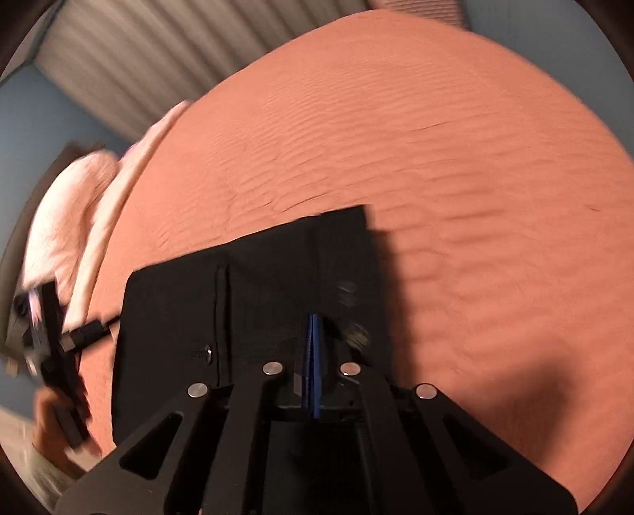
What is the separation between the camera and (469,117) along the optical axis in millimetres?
179

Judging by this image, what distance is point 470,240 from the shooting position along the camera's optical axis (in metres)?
0.14

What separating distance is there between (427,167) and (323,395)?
0.586 feet

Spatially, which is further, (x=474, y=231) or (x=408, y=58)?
(x=408, y=58)

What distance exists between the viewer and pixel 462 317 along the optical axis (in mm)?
117

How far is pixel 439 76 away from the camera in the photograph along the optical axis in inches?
8.94

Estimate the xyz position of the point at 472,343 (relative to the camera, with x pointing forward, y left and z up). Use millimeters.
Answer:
(108, -84, -45)

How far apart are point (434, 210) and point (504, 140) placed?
0.11m

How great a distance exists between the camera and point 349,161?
0.701ft

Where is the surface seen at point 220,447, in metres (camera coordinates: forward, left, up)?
(0.046, 0.024, -0.048)

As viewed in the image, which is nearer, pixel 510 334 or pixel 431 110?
pixel 510 334

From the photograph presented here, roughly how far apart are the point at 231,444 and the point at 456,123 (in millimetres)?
270

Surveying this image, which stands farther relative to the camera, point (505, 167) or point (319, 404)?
point (505, 167)

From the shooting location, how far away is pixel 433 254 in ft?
0.47

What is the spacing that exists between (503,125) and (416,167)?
0.368 ft

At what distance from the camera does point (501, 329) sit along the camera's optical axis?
0.337 feet

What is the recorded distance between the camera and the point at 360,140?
22.2 cm
